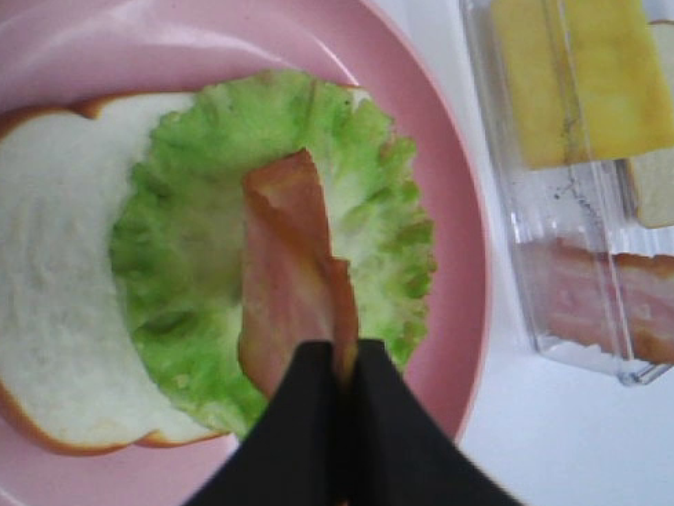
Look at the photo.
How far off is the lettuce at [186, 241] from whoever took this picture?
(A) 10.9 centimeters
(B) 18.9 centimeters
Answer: B
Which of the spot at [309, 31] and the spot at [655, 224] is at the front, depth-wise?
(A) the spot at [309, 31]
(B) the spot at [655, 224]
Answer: A
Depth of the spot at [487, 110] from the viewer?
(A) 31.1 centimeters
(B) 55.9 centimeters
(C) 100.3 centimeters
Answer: A
